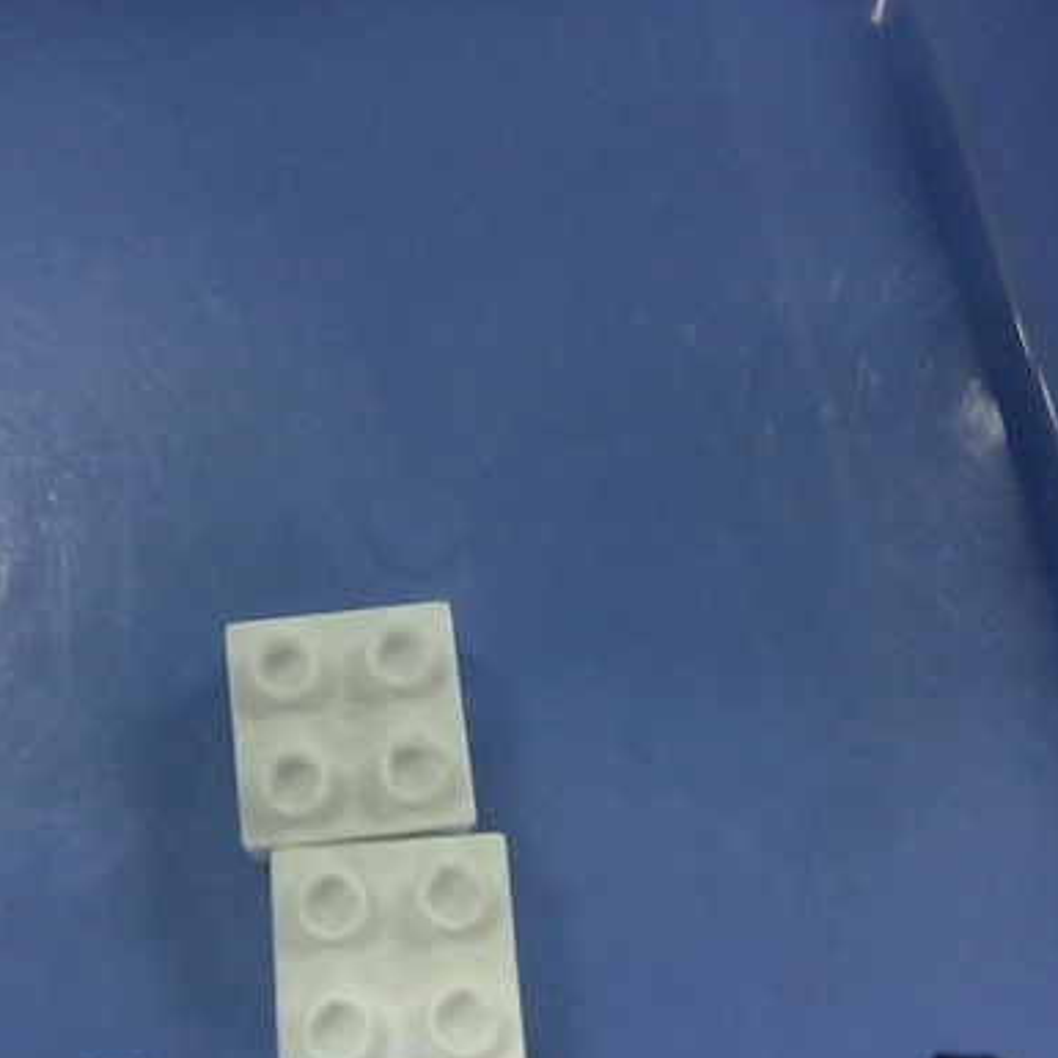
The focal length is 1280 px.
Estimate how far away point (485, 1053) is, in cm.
16.7
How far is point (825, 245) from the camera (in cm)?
22.2
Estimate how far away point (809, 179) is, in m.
0.225
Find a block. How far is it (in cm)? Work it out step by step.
Location: (391, 932)
Edges: (276, 975), (515, 955)
Apparent size = √((515 - 276)² + (975 - 955)²) = 240 px
Real size ≈ 3.2 cm
Distance from the camera = focal length × real size / apparent size = 1280 × 3.2 / 240 = 17.1 cm
